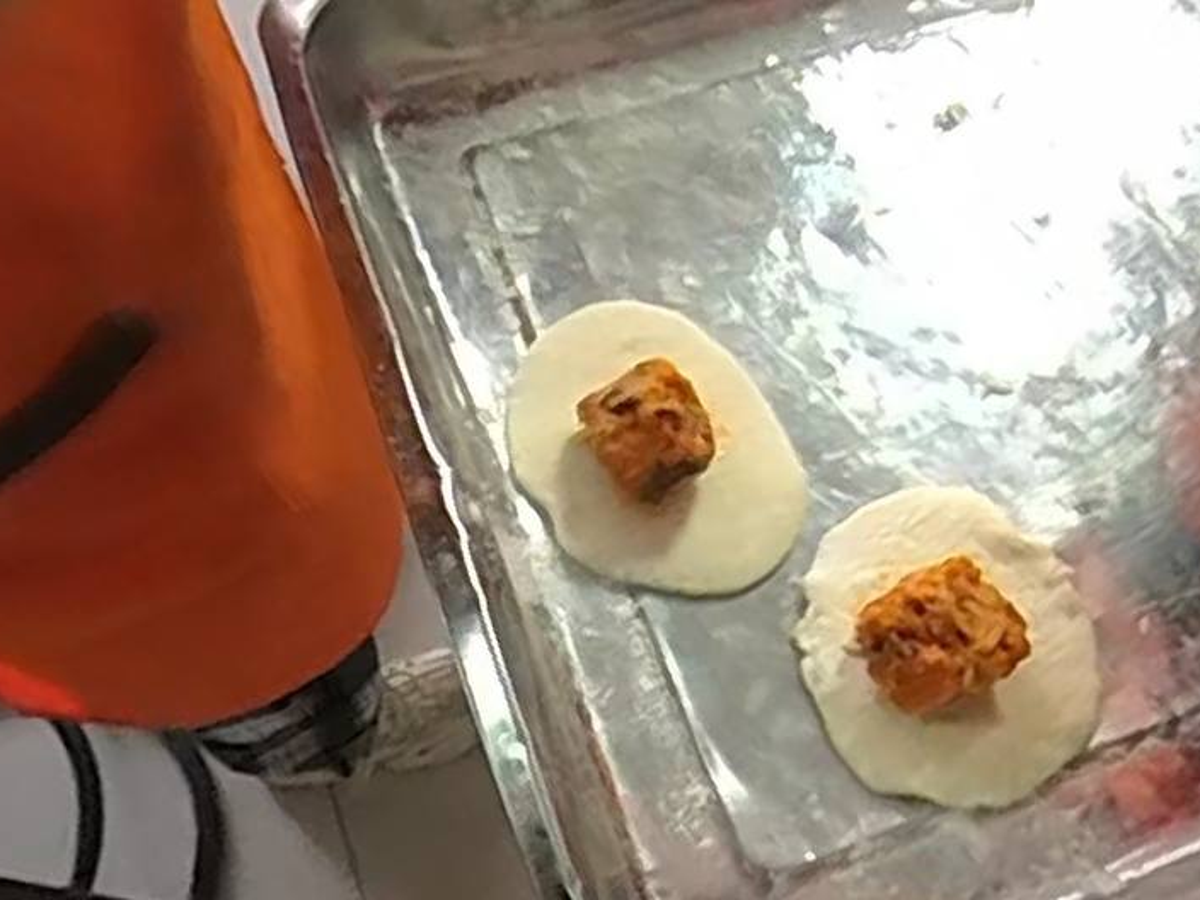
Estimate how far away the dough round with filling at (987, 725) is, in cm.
35.7
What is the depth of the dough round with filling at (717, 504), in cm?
38.3
